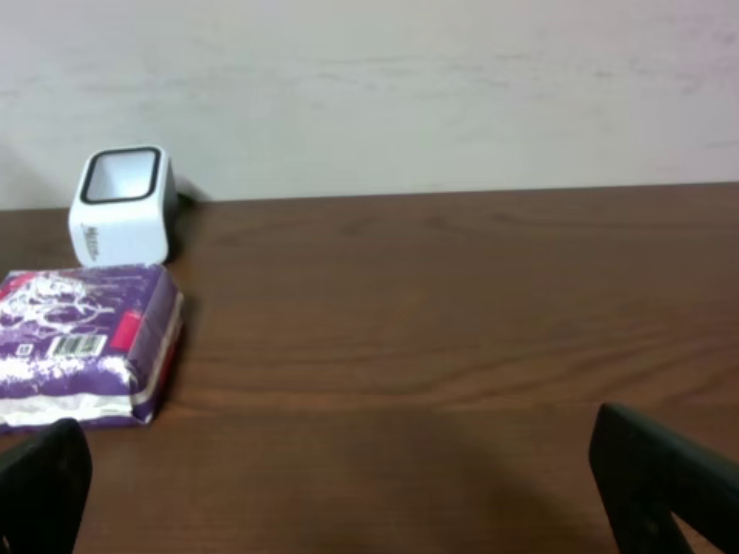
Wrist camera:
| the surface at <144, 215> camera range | 0.445 metres |
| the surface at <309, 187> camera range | 0.609 metres |
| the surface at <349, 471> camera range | 0.280 metres |
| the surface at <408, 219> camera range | 0.550 metres |
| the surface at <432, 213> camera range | 0.565 metres |
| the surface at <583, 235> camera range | 0.518 metres |
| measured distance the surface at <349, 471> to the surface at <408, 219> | 0.324 metres |
